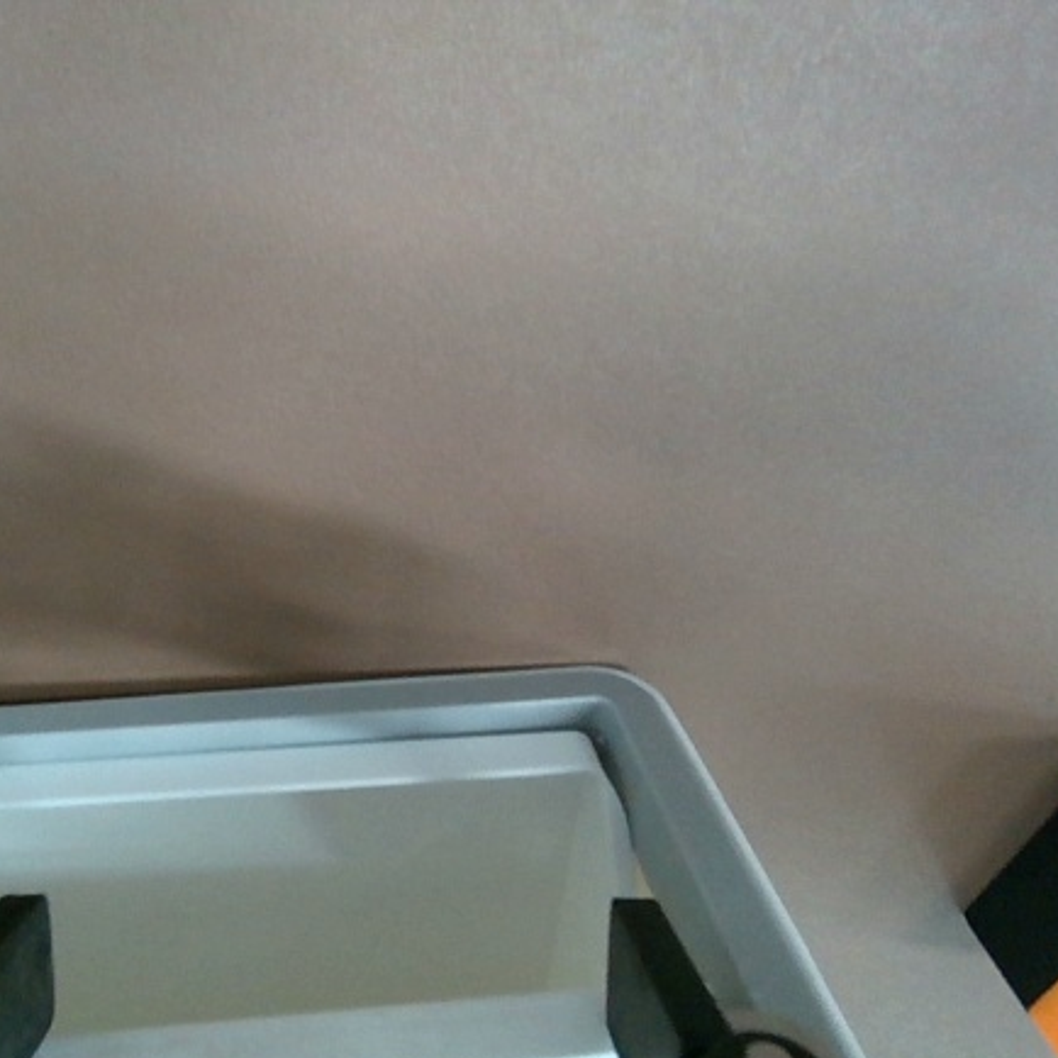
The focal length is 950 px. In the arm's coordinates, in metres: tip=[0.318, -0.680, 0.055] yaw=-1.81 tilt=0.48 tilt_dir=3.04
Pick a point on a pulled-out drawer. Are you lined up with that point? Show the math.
Pulled-out drawer: at (337, 708)
Going straight down, the gripper lands at: (331, 952)
Error right in the picture: about 0.003 m
Error up in the picture: about 0.011 m
Picture right, in the arm's axes = (cos(yaw), sin(yaw)) = (cos(-1.81), sin(-1.81)) = (-0.237, -0.972)
Picture up, in the arm's axes = (-sin(yaw), cos(yaw)) = (0.972, -0.237)
Move = error right * picture right + error up * picture up = 0.003 * (-0.237, -0.972) + 0.011 * (0.972, -0.237) = (0.010, -0.006) m
New position = tip + move = (0.318, -0.680) + (0.010, -0.006) = (0.328, -0.686) m
Length of the move = sqrt(0.010^2 + (-0.006)^2) = 0.012 m
Lined up (within 0.02 m)? 0.012 < 0.02, so yes
